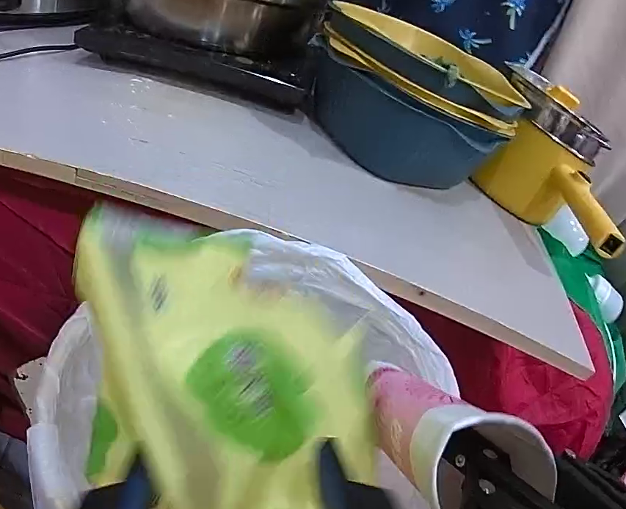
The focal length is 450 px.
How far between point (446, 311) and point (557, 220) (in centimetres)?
52.2

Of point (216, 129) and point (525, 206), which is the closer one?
point (216, 129)

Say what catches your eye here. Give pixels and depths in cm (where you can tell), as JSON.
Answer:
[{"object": "grey countertop", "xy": [160, 134], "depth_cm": 37.5}, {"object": "yellow pot", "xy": [549, 164], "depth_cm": 49.2}, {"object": "white bag", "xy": [382, 302], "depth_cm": 30.9}, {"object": "yellow-green plastic wrapper", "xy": [226, 399]}]

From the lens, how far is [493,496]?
12.8cm

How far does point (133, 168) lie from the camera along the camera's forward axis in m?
0.324

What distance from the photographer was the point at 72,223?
1.456 ft

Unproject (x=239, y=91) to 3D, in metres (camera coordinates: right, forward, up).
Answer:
(-0.077, 0.489, 0.188)

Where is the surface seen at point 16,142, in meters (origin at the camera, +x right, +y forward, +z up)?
(-0.234, 0.304, 0.103)

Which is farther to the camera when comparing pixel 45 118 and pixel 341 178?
pixel 341 178

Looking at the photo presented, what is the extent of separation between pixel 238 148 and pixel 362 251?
0.149 metres

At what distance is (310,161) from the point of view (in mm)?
429

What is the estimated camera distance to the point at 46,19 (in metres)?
0.527

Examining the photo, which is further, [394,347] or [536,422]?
[536,422]

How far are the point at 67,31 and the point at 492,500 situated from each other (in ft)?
2.339

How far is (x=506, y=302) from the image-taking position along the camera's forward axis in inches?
14.97

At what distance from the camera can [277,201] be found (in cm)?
35.5

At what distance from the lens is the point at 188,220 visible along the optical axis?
331 millimetres

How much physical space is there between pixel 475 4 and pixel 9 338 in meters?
0.937
